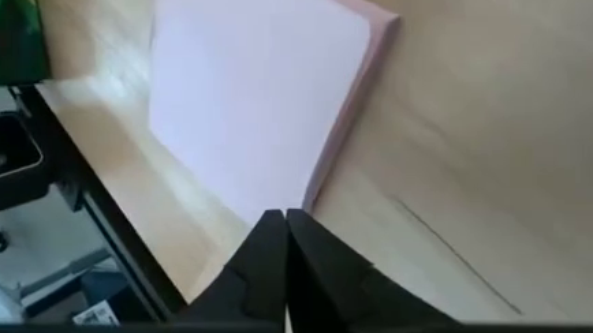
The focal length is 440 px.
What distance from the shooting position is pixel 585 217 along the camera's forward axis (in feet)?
0.31

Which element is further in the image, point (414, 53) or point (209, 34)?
point (209, 34)

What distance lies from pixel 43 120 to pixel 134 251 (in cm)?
9.7

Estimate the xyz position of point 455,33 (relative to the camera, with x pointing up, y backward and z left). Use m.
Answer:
(0.029, -0.098, -0.034)

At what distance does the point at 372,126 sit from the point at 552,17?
4.5cm

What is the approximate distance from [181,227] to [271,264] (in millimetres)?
119

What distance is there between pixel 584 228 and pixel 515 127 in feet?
0.08

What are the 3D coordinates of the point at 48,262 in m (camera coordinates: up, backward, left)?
(-0.604, -2.626, 1.548)

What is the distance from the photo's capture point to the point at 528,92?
0.307 feet

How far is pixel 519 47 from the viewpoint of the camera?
0.09 m

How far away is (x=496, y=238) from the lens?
106 millimetres

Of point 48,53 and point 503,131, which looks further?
point 48,53

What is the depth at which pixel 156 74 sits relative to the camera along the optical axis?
0.542 feet

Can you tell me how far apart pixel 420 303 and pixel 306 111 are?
0.07 m

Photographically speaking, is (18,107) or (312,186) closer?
(312,186)

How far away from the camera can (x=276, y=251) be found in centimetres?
8.1

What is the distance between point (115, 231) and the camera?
21.8cm

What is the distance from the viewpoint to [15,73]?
21.0 centimetres

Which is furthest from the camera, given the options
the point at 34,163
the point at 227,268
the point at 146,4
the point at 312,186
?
the point at 34,163

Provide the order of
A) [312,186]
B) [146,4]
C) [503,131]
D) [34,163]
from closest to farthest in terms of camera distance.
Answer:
[503,131] → [312,186] → [146,4] → [34,163]

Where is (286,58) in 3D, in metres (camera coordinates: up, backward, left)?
(0.031, -0.125, 0.003)

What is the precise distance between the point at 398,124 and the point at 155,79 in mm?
99

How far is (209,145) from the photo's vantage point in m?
0.16
